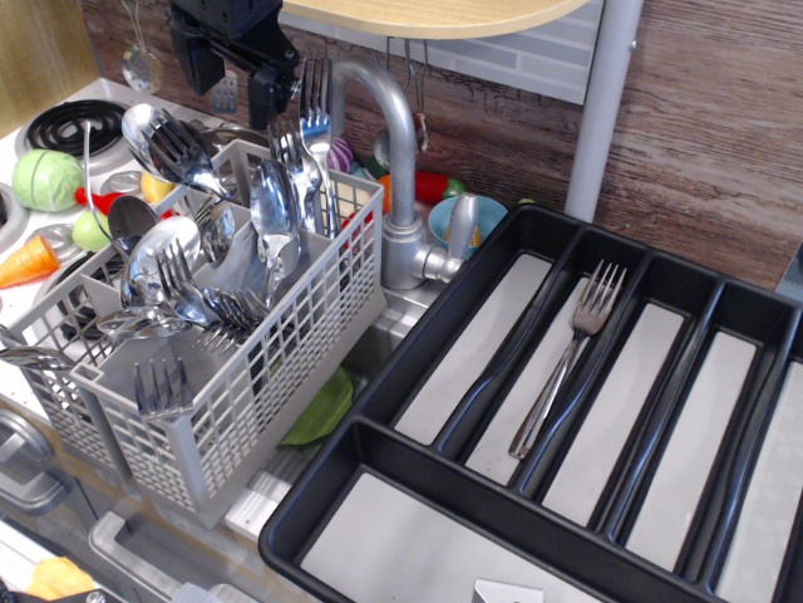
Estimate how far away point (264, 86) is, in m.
0.470
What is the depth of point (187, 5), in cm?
47.1
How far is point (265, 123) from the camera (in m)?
0.505
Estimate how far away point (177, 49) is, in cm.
49.4
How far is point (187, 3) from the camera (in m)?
0.472
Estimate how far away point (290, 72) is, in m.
0.465
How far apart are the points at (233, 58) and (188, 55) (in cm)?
3.3
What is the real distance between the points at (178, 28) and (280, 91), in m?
0.075
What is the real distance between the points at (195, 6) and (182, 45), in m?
0.028
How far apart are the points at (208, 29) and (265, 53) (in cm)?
3.8
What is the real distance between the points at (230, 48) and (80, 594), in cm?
33.4
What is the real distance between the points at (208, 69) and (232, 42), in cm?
6.7
